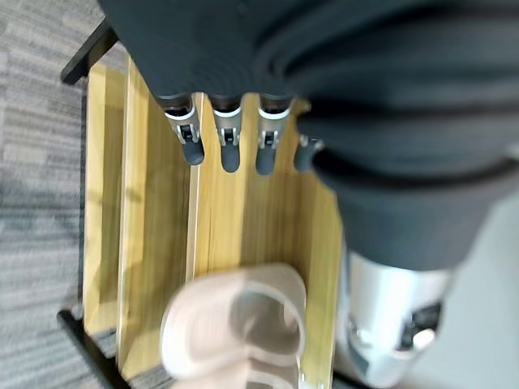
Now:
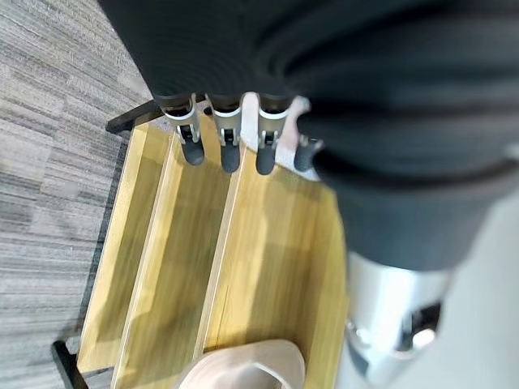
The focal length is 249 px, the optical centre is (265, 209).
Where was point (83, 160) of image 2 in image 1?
[44, 120]
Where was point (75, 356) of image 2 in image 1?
[81, 320]
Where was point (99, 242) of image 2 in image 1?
[81, 208]
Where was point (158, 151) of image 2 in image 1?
[121, 97]
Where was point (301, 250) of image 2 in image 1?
[290, 176]
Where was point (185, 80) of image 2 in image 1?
on the gripper
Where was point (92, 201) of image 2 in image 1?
[64, 164]
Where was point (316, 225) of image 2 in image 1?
hidden
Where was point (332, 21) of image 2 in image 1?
on the gripper
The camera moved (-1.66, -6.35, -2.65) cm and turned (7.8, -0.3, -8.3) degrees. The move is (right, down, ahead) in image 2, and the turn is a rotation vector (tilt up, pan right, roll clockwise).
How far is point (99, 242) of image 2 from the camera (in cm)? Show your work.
In image 1: (81, 208)
Lens distortion: small
Without the rotation = (81, 208) rotated by (-7.8, 0.3, 8.3) degrees = (82, 215)
Disparity in y = 215 - 242 = -27 px
Pixels from centre = 215 - 209 = 6 px
Depth = (focal length * move down - pixels from centre * move ahead) / disparity = (249 * (-6.35) - 6 * (-2.65)) / (-27) = (-1581.15 - (-15.9)) / (-27) = -1565.25 / (-27) = 58.0 cm
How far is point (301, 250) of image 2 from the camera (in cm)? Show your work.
In image 1: (290, 176)
Lens distortion: small
Without the rotation = (290, 176) rotated by (-7.8, 0.3, 8.3) degrees = (293, 214)
Disparity in y = 214 - 250 = -36 px
Pixels from centre = 214 - 209 = 5 px
Depth = (focal length * move down - pixels from centre * move ahead) / disparity = (249 * (-6.35) - 5 * (-2.65)) / (-36) = (-1581.15 - (-13.25)) / (-36) = -1567.9 / (-36) = 43.6 cm
